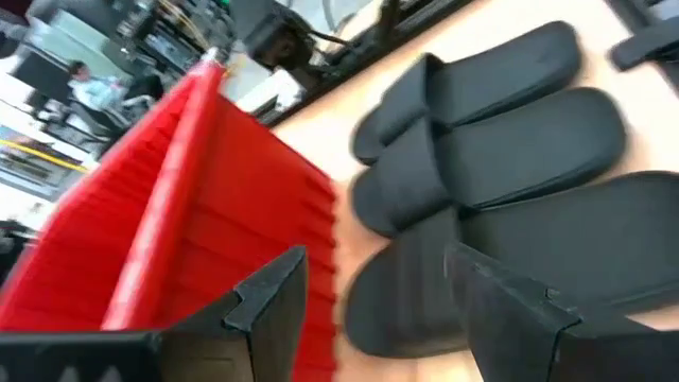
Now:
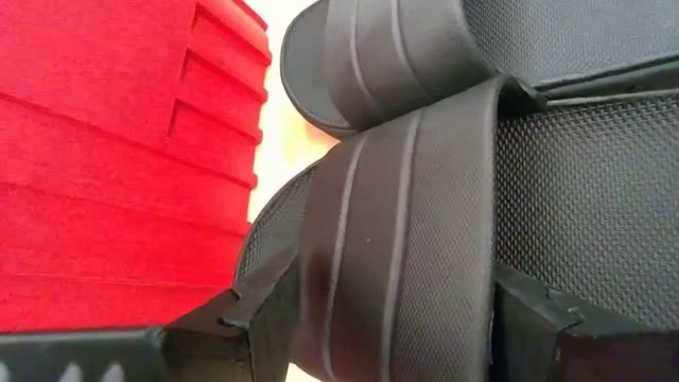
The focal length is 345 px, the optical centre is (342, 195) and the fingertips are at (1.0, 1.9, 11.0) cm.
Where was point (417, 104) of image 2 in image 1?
[426, 216]
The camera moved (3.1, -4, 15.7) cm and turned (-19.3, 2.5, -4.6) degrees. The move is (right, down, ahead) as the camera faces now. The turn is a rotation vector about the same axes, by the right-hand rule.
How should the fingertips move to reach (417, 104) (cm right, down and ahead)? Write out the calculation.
Match in image 1: (426, 216)
Lens distortion: small
With the camera's turn undone = (426, 216) rotated by (19.3, -2.5, 4.6) degrees = (415, 104)
Shift in x = 415 − 417 = -2 px, too small to triangulate
Depth ≈ 12.4 cm
Right of the camera = (x − centre x) × depth / focal length = (417 − 342) × 12.4 / 345 = 2.7 cm
Down from the camera = (y − centre y) × depth / focal length = (104 − 195) × 12.4 / 345 = -3.3 cm
From the fingertips = (right, down, depth) − fingertips = (2.7, -3.3, 12.4) − (1.0, 1.9, 11.0) = (1.7, -5.2, 1.4) cm
If I closed now, would that point be between the fingertips? no
